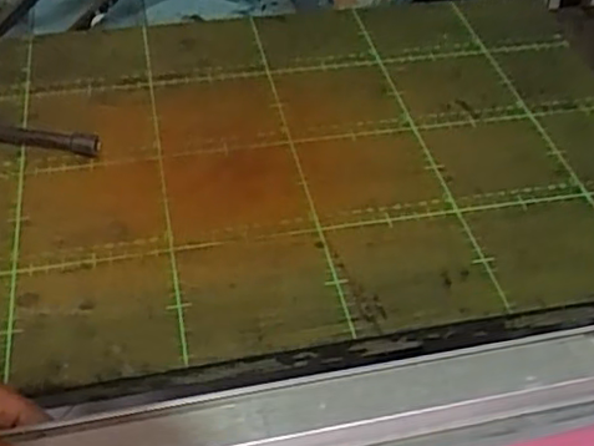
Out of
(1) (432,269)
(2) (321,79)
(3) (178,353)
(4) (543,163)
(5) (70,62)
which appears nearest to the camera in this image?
(3) (178,353)

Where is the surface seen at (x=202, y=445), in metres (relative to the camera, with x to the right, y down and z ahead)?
(-0.047, 0.112, 0.378)

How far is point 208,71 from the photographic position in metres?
0.660

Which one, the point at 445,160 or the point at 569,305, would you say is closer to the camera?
the point at 569,305

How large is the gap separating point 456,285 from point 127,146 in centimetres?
28.0

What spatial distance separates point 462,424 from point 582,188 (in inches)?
8.94

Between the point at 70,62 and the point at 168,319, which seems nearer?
the point at 168,319

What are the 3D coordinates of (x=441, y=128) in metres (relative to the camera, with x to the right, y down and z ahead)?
(0.116, -0.075, 0.607)

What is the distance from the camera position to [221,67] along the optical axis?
66.1 centimetres

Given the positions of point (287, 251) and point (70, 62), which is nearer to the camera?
point (287, 251)

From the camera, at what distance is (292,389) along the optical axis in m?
0.411

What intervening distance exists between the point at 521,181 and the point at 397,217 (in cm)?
10.6

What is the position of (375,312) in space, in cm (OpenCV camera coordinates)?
(4.9, 5.6, 46.9)

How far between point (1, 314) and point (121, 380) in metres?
0.093

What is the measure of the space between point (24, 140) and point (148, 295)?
0.186 m

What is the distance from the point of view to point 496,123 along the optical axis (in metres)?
0.612

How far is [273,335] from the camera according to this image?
1.489ft

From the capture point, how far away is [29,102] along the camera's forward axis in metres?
0.630

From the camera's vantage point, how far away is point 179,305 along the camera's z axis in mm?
476

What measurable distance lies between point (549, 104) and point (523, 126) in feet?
0.130

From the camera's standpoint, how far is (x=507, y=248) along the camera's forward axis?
1.664 feet

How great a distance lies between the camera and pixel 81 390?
437 millimetres

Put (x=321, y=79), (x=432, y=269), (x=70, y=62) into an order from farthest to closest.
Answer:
(x=70, y=62), (x=321, y=79), (x=432, y=269)
